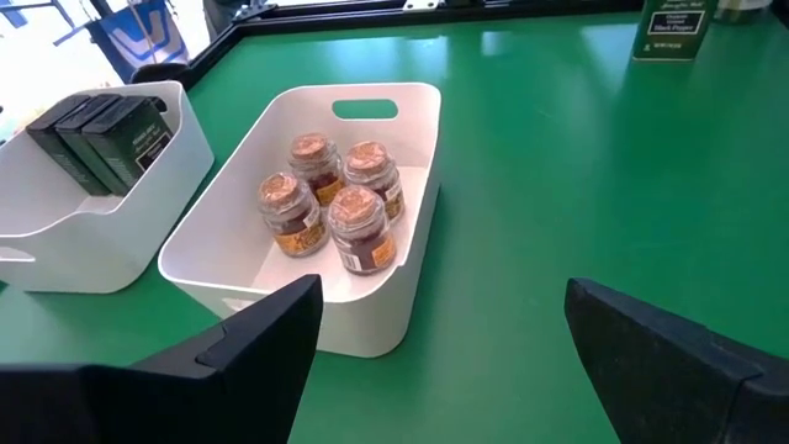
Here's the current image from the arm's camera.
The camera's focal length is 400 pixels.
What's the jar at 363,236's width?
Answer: 3.8 centimetres
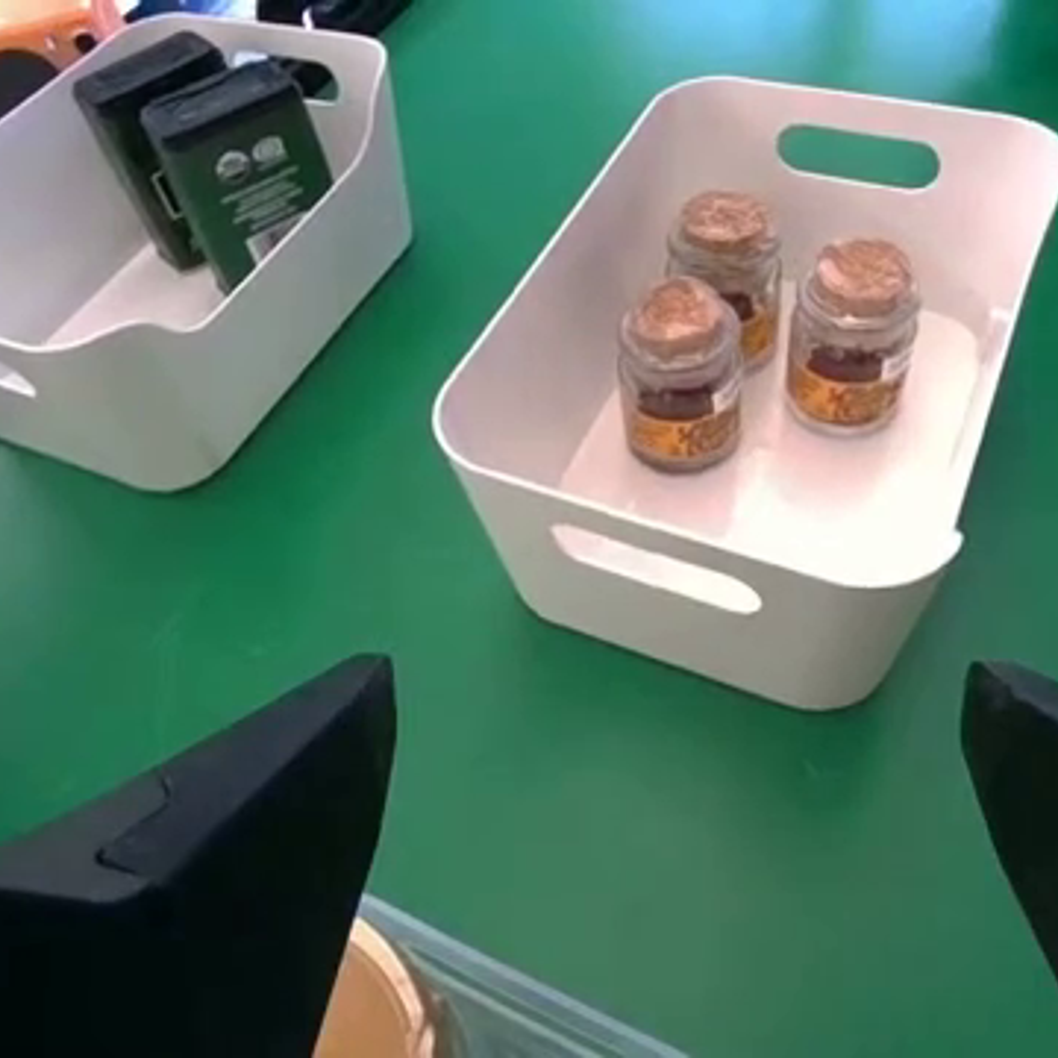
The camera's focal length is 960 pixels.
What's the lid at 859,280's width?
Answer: 3.1 centimetres
